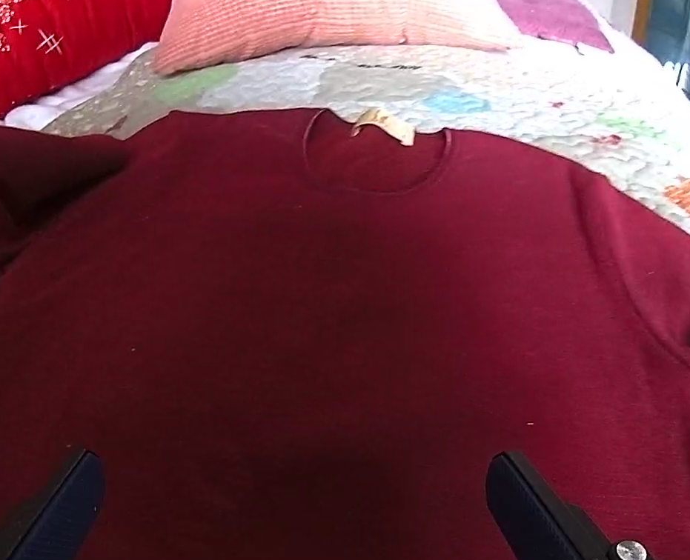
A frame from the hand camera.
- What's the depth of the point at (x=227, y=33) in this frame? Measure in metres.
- 0.418 m.
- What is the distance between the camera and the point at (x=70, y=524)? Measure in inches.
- 3.0 in.
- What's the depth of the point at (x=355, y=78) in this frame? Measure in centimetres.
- 39.5 cm.
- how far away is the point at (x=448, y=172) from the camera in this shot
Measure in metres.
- 0.274 m.
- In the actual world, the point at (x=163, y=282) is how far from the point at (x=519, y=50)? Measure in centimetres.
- 52.8 cm.
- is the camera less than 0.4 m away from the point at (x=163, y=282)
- Yes.
